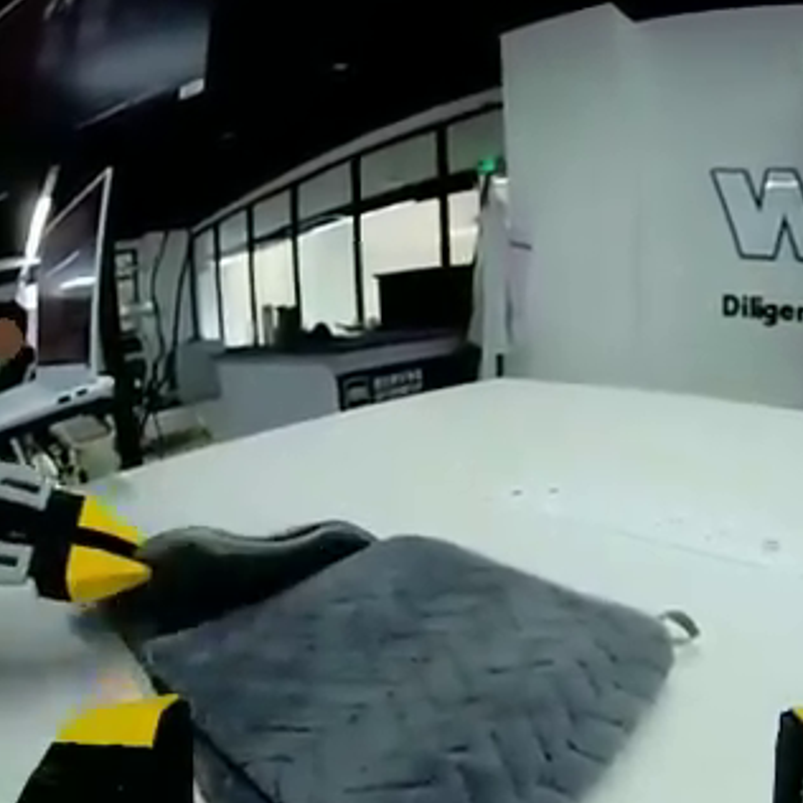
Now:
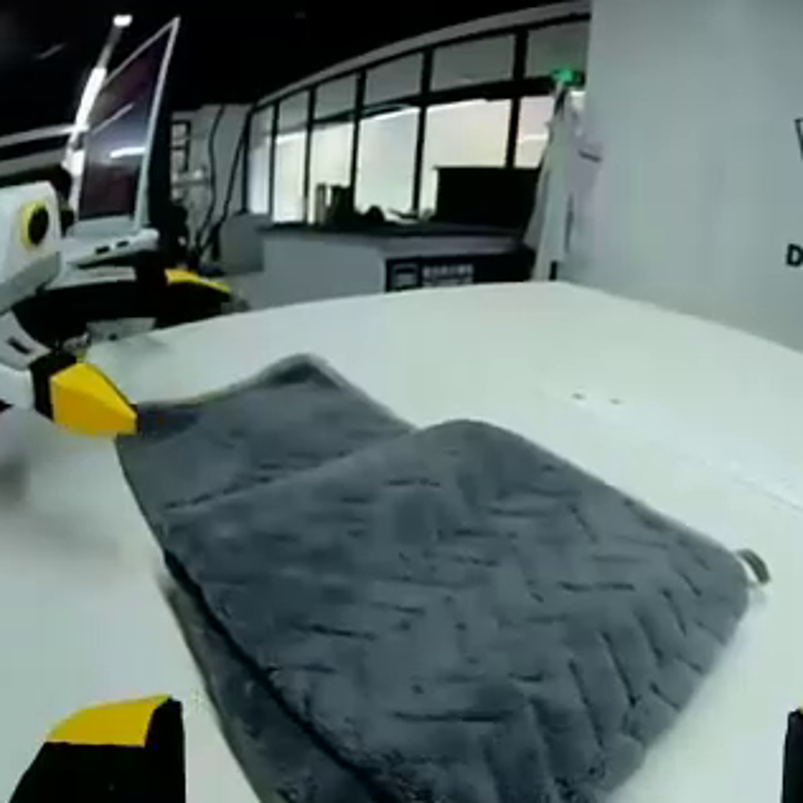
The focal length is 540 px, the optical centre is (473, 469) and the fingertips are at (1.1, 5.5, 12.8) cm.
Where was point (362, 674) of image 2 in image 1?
[318, 761]
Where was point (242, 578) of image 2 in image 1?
[217, 693]
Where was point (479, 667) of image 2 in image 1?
[414, 744]
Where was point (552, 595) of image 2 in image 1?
[478, 680]
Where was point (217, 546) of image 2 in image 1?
[195, 668]
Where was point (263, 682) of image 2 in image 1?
[240, 774]
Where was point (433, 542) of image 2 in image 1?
[374, 647]
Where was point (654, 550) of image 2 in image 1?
[574, 627]
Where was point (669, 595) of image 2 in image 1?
[585, 665]
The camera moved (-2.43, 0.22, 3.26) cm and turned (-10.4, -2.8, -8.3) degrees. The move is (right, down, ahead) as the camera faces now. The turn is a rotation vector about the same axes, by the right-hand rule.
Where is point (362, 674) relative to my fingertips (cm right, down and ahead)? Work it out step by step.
Same point in image 1: (318, 761)
Lens distortion: too large to triangulate
Estimated depth ~ 13.9 cm
Right of the camera ~ -3.1 cm
Down from the camera ~ 5.7 cm
Offset = (right, down, depth) - fingertips = (-3.1, 5.7, 13.9) - (1.1, 5.5, 12.8) = (-4.2, 0.2, 1.1) cm
Would closing now pinch that exact spot? maybe
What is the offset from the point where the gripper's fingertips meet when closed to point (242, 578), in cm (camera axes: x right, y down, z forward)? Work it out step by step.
Same point in image 1: (217, 693)
Lens distortion: too large to triangulate
Estimated depth ~ 16.8 cm
Right of the camera ~ -7.8 cm
Down from the camera ~ 3.7 cm
Offset = (right, down, depth) - fingertips = (-7.8, 3.7, 16.8) - (1.1, 5.5, 12.8) = (-8.9, -1.8, 4.0) cm
Would closing now pinch that exact spot? no
